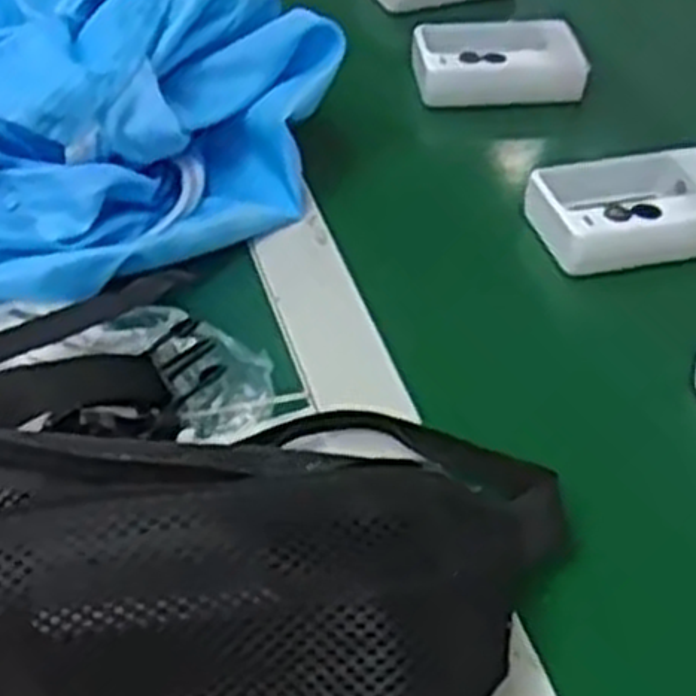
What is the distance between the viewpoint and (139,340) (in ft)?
1.511

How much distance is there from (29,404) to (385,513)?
0.455 feet

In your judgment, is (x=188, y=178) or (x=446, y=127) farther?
(x=446, y=127)

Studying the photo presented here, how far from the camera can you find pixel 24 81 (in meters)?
0.533

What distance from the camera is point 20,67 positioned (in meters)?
0.542

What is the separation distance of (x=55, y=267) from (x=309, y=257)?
13.0 centimetres

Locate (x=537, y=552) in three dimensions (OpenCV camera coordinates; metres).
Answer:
(0.066, 0.072, 0.409)

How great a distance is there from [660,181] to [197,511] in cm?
35.0

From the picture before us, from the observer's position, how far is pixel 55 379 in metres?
0.428

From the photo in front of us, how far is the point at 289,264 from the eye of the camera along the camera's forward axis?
0.562m

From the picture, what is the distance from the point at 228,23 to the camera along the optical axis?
1.999 feet

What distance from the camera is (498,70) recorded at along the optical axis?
2.237ft

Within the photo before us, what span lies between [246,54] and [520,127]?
0.640 feet

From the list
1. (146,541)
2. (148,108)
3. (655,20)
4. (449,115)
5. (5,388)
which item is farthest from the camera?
(655,20)

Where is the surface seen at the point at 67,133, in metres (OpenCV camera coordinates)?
(-0.129, -0.098, 0.531)

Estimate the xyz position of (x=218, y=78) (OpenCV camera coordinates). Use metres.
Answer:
(-0.067, -0.139, 0.602)

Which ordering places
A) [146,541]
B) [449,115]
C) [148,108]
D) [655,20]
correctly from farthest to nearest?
1. [655,20]
2. [449,115]
3. [148,108]
4. [146,541]

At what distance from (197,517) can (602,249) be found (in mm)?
288

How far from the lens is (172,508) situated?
0.343m

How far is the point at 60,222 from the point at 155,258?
0.045 meters

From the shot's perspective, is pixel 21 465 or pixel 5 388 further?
pixel 5 388

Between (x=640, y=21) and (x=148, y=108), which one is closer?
(x=148, y=108)

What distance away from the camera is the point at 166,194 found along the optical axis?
56.5 centimetres
